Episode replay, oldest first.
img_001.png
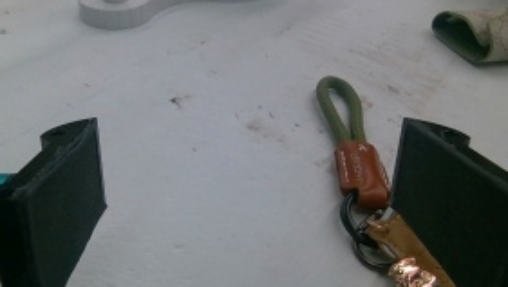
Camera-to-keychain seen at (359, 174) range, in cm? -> ~19.3 cm
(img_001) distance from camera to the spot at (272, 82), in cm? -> ~26.5 cm
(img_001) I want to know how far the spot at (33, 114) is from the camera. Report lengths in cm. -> ~21.2 cm
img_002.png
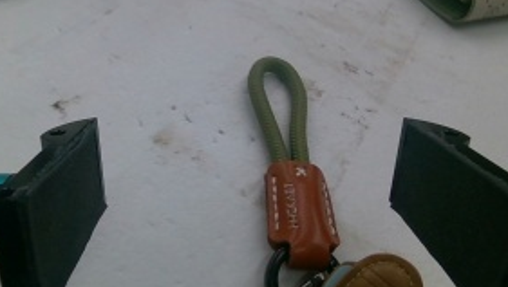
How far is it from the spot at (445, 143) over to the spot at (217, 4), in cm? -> ~18.0 cm
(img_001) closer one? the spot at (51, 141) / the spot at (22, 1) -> the spot at (51, 141)
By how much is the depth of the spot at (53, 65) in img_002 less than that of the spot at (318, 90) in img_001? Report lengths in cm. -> 6.5 cm
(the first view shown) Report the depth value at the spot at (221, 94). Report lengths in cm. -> ~24.7 cm
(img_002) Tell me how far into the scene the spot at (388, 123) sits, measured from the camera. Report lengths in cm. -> ~19.1 cm
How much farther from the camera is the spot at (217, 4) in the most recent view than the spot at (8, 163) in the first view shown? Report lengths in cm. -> 5.5 cm
